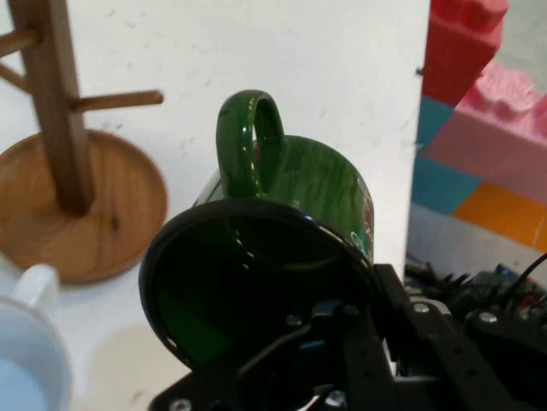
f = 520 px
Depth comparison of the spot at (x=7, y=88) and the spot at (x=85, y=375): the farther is the spot at (x=7, y=88).
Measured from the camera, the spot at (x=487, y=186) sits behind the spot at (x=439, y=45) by 23.0cm.
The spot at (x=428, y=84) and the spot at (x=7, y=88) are 73.0cm apart.
